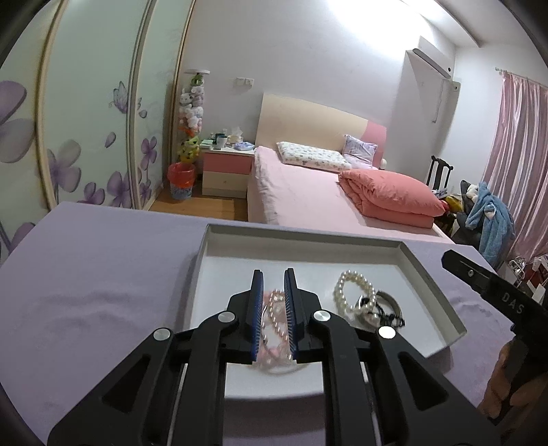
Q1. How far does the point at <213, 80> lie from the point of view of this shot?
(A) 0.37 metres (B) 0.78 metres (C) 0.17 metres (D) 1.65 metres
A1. D

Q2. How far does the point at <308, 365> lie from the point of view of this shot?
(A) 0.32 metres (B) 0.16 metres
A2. B

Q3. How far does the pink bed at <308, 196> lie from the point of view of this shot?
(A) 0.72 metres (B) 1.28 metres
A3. B

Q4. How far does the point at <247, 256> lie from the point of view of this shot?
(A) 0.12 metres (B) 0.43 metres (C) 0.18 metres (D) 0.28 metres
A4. D

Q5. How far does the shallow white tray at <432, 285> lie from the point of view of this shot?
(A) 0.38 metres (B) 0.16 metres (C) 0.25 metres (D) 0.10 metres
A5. C

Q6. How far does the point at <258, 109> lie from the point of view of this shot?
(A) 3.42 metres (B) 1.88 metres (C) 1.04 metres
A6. B

